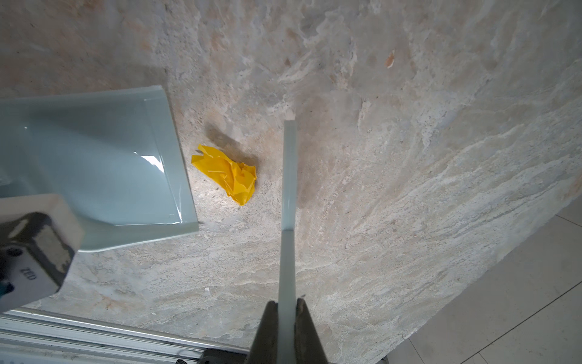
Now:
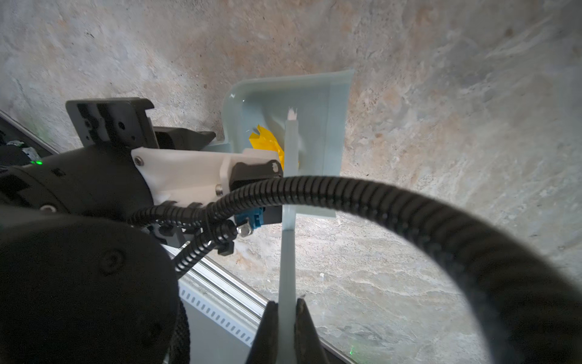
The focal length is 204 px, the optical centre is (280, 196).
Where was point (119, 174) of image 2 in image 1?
moved
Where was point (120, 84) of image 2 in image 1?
out of view
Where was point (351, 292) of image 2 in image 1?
[239, 295]
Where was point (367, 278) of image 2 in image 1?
[248, 278]
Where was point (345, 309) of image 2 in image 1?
[239, 311]
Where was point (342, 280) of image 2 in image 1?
[227, 287]
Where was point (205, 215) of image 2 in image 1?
moved
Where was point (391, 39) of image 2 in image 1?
[196, 61]
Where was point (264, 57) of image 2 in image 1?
[51, 73]
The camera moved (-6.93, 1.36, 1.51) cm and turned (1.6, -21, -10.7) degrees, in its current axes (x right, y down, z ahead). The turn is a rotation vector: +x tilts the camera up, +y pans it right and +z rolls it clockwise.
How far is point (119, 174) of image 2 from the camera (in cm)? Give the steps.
Same point in image 1: it moved, so can't triangulate
Depth ≈ 11.2 cm
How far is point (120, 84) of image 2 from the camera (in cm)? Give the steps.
Same point in image 1: out of view, so can't triangulate
Depth ≈ 23.9 cm
